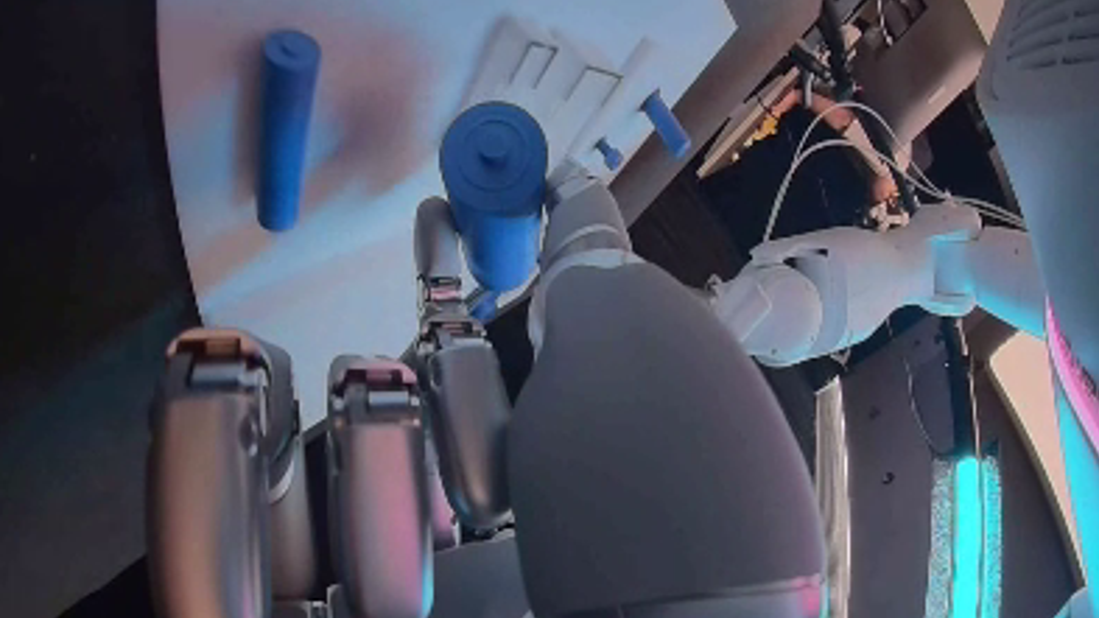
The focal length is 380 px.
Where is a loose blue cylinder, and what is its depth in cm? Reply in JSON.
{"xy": [283, 124], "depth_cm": 7.8}
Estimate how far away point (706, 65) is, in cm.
30.3
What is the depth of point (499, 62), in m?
0.13
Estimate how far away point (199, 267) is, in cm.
10.4
